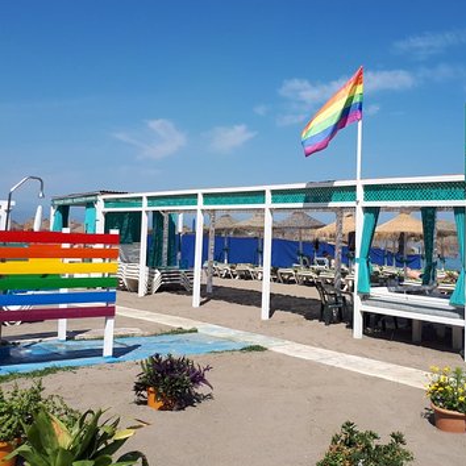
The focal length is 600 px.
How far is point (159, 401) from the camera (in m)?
6.465
